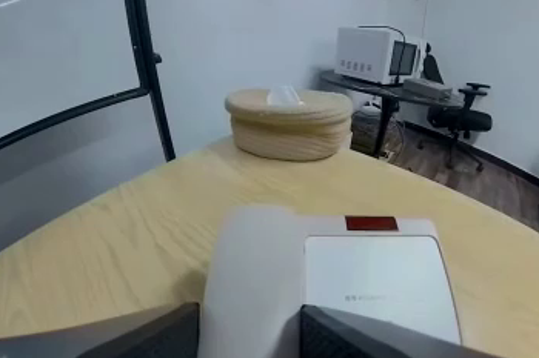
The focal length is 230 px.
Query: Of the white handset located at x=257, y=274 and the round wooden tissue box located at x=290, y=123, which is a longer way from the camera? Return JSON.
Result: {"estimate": "round wooden tissue box"}
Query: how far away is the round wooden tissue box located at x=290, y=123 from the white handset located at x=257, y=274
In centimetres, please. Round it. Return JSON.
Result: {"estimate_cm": 26}
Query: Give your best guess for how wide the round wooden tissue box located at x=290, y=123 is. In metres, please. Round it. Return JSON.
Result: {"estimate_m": 0.09}
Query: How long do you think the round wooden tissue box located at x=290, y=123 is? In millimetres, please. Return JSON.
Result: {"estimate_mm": 188}
